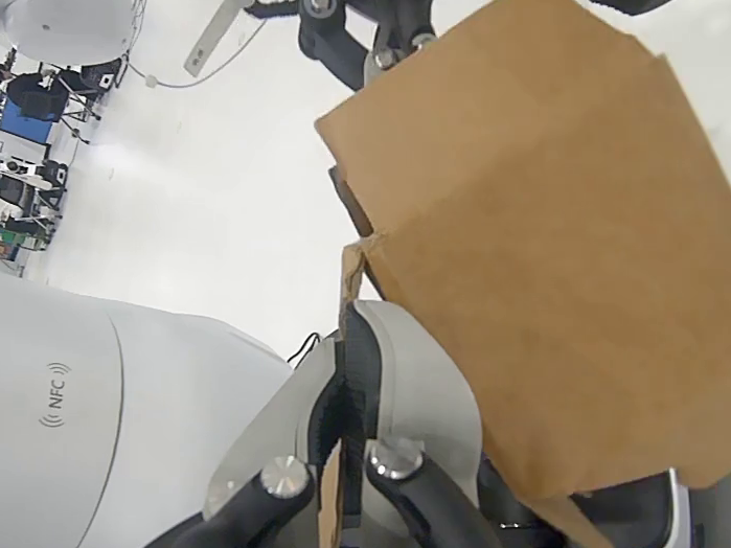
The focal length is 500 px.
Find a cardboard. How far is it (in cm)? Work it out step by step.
Position in the image: (539, 192)
Opposite edges: (437, 42), (659, 471)
Apparent size = sqrt((659 - 437)^2 + (471 - 42)^2) = 483 px
Physical size ≈ 12.2 cm
Distance from the camera = focal length * physical size / apparent size = 500 * 12.2 / 483 = 12.6 cm
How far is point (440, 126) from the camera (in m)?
0.120
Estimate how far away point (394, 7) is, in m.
0.141
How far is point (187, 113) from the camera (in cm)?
292.1
